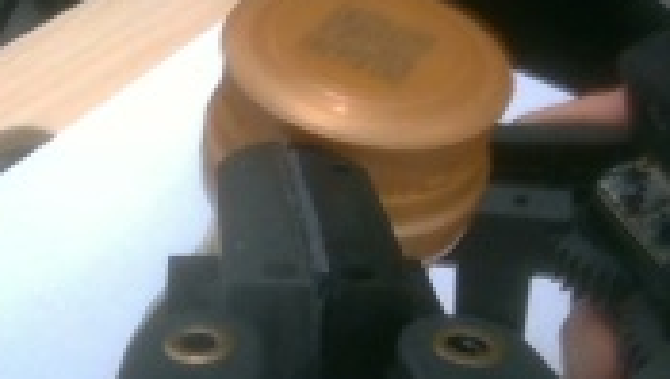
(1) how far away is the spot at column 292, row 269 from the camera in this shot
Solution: 8.4 cm.
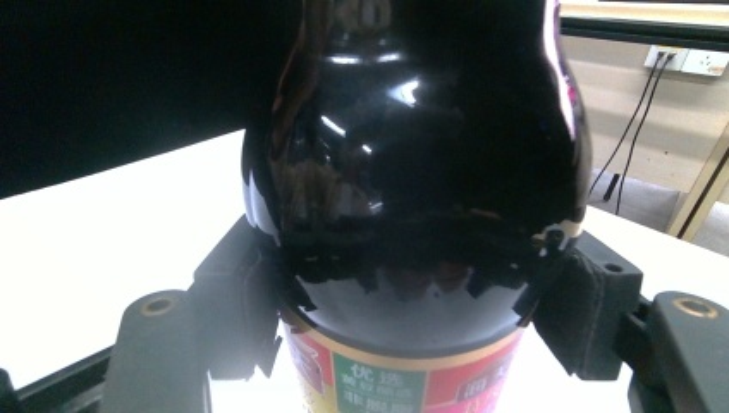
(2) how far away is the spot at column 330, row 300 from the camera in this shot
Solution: 6.2 cm.
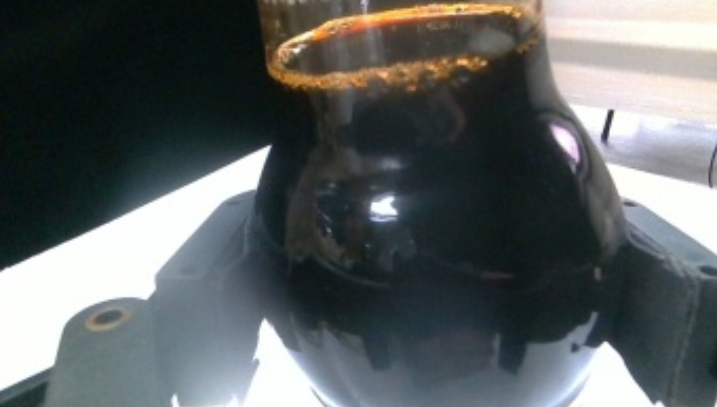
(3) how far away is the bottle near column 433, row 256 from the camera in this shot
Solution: 6.1 cm.
